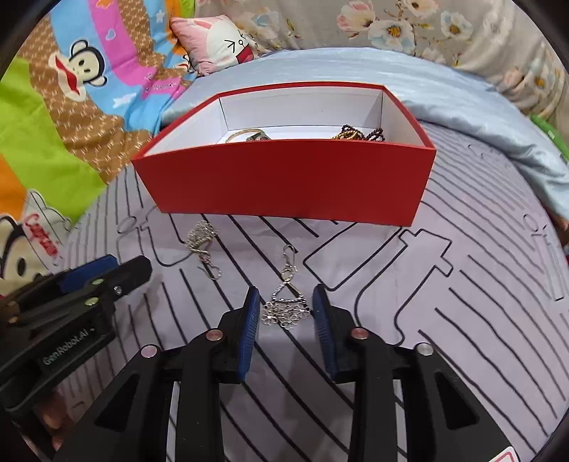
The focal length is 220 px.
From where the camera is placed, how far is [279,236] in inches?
6.17

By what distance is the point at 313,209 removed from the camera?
0.155 meters

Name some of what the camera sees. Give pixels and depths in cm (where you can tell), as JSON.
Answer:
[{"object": "cartoon monkey blanket", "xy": [89, 71]}, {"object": "pink bunny cushion", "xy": [217, 43]}, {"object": "red box", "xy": [285, 181], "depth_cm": 13.9}]

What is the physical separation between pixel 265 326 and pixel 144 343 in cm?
8.9

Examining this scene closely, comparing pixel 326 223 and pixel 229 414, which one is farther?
pixel 326 223

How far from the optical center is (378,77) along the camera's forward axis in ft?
1.173

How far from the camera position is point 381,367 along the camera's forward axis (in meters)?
0.058

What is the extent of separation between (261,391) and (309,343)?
38 mm

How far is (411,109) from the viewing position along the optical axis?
0.253 m

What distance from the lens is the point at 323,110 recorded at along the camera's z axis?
25.0 centimetres

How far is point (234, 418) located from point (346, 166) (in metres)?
0.155

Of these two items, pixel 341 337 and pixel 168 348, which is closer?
pixel 341 337

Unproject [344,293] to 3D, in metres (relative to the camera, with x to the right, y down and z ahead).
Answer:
(0.035, 0.032, 0.125)

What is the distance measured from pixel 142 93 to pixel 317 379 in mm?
659

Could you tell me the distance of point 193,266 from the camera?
15.1 cm

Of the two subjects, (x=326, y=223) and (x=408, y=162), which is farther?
(x=326, y=223)

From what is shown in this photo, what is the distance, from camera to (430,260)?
127 mm

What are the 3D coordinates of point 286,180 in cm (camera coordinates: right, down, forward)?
(0.0, -3.7, 13.8)
